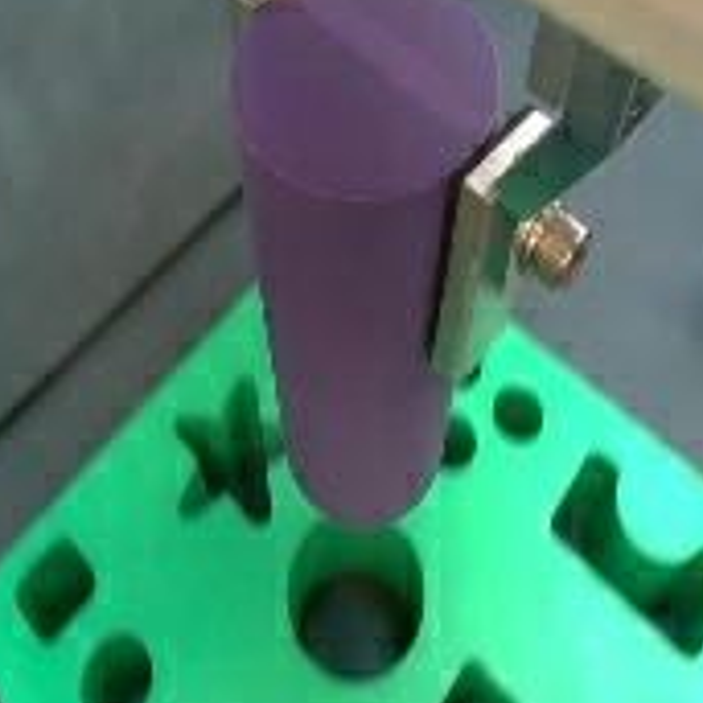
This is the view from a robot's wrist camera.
**Please estimate how far the spot at (347,269) lies from the cylinder at (355,261). Tell me briefly.**
Estimated: 0.2cm.

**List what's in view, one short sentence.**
There's a purple cylinder, a green board with shaped holes, a metal gripper finger with a bolt, and a grey surface.

**Need depth of the spot at (404,602) from the camera. Tell me briefly.**
28.4cm.

**Could you estimate how far the spot at (84,289) is from the camera? Answer in a sentence.**
The depth is 36.0cm.

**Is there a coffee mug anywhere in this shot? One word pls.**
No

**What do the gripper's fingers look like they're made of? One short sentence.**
The visible finger looks like it's made of shiny metal.

**Tell me which of the spot at (384,602) and the spot at (306,248) is more distant from the lens. Answer in a sentence.**
My answer is the spot at (384,602).

